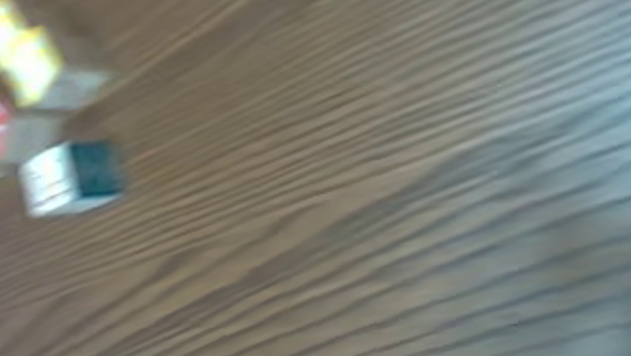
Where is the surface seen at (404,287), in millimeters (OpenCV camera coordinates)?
(36, 44, 242)

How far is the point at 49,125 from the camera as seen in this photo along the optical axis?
0.359 metres

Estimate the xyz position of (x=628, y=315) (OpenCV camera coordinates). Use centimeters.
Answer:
(10.5, 4.6, 19.5)

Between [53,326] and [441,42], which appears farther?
[53,326]

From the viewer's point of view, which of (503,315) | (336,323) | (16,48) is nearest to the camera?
(503,315)

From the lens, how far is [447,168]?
230 mm

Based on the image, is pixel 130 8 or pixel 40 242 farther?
pixel 40 242

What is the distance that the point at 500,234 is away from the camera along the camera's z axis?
21.9cm

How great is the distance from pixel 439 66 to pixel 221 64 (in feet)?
0.364

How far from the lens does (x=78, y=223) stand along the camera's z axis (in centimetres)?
35.8

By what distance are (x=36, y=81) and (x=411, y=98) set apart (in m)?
0.199

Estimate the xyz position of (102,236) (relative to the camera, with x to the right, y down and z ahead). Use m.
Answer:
(-0.115, 0.032, 0.347)

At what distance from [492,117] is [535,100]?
17 mm

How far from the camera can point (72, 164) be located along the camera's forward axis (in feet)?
1.034

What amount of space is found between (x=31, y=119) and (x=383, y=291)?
223 millimetres

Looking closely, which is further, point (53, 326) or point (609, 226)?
point (53, 326)

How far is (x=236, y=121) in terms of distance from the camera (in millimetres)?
289

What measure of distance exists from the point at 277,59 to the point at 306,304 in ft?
0.357

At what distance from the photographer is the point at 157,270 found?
12.72 inches

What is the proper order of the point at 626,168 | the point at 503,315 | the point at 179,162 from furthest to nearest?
the point at 179,162
the point at 503,315
the point at 626,168

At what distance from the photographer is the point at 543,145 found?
0.688ft

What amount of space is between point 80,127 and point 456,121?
223mm

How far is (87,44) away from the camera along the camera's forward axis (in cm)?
34.3
